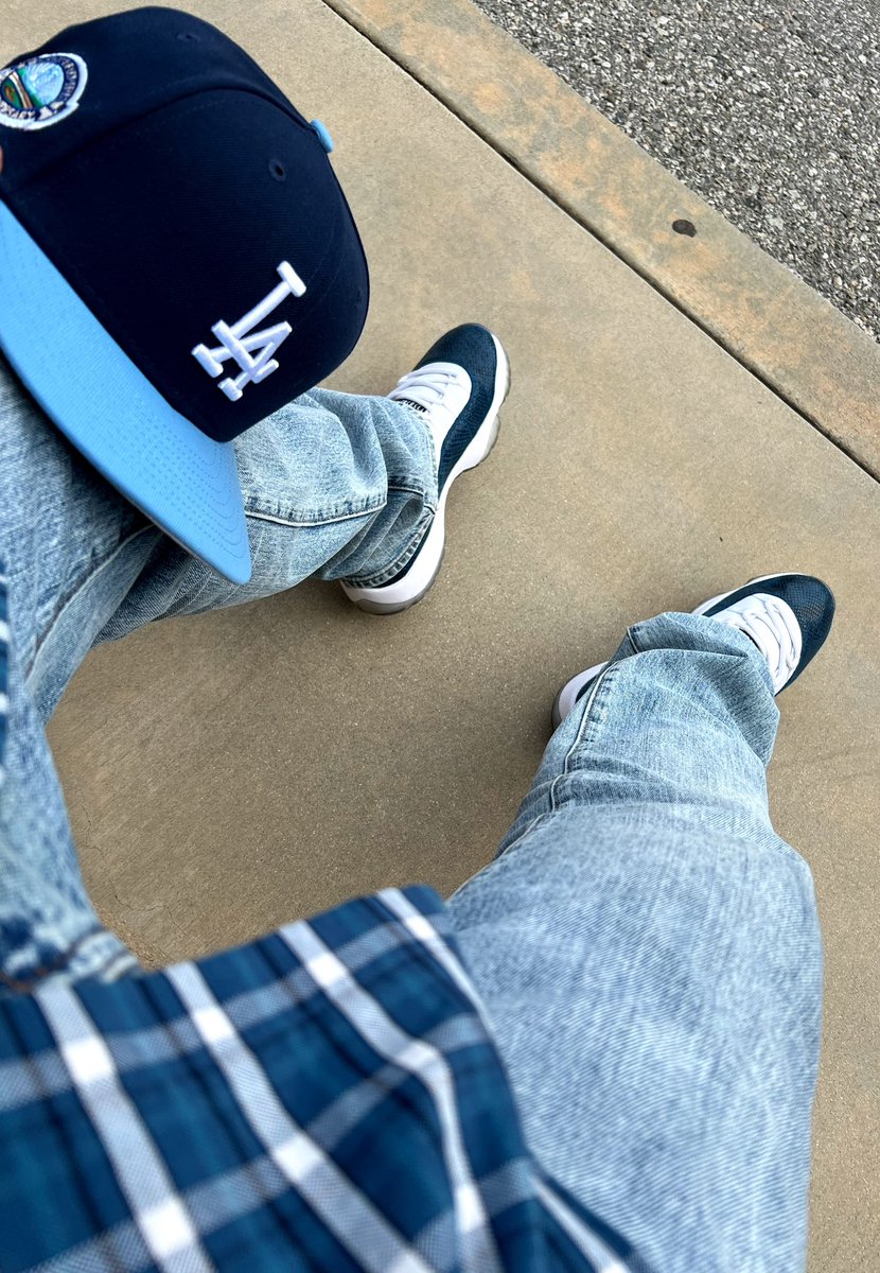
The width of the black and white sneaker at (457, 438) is 0.093 metres.
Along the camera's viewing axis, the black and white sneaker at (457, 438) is 1.050 metres out.
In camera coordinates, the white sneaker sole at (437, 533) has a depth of 1.027 metres.
